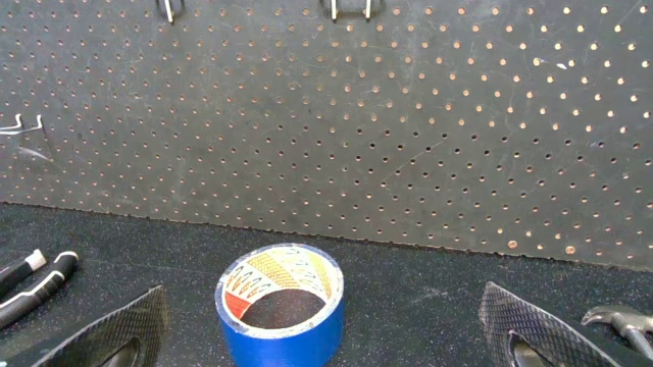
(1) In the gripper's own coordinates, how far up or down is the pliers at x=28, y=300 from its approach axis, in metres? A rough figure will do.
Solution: The up/down offset of the pliers at x=28, y=300 from the tool axis, in the gripper frame, is 0.15 m down.
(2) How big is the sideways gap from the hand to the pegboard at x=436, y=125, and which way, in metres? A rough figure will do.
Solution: Approximately 0.09 m to the right.
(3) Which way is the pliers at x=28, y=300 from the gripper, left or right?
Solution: For the pliers at x=28, y=300, it's left.
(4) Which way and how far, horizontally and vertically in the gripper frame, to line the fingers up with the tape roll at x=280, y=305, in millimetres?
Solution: The sideways and vertical offset from the gripper's axis to the tape roll at x=280, y=305 is 41 mm to the left and 151 mm down.
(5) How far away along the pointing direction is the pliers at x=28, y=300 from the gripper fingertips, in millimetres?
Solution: 125 mm forward.
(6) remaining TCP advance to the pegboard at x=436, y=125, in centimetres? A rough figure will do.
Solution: That'd be 21 cm.
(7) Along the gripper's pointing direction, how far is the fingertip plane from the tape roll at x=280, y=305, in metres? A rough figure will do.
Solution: About 0.13 m.
